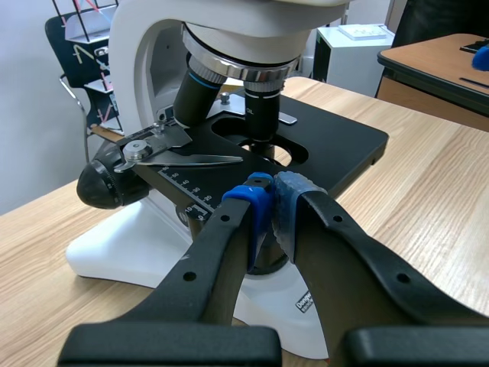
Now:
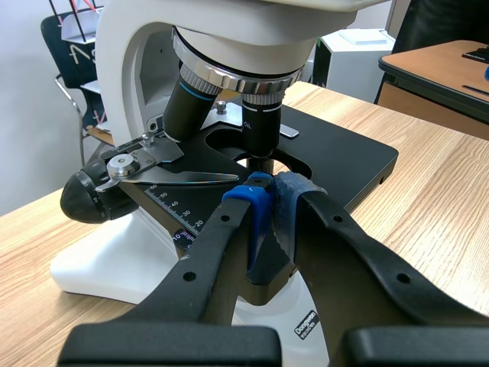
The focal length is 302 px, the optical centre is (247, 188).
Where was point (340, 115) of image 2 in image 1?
[339, 108]
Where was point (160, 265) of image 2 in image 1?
[169, 249]
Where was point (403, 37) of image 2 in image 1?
[402, 32]
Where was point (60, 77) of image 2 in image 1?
[64, 77]
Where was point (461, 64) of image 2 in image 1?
[458, 57]
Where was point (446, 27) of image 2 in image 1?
[444, 20]
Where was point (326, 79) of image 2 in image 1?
[326, 74]
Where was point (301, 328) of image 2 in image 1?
[302, 302]
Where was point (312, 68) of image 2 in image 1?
[312, 64]
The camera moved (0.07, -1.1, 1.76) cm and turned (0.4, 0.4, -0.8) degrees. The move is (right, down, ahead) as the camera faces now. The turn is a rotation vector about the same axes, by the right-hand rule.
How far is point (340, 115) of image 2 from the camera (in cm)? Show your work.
Match in image 1: (339, 108)
Lens distortion: small
Corrected for the turn = (339, 108) rotated by (-0.4, -0.4, 0.8) degrees = (338, 112)
Shift in y = 112 - 115 = -3 px, too small to triangulate
Estimated depth: about 62.7 cm
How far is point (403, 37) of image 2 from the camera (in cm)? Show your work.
Match in image 1: (402, 32)
Lens distortion: small
Corrected for the turn = (402, 32) rotated by (-0.4, -0.4, 0.8) degrees = (401, 37)
Shift in x = 401 - 403 = -2 px, too small to triangulate
Estimated depth: about 120.4 cm
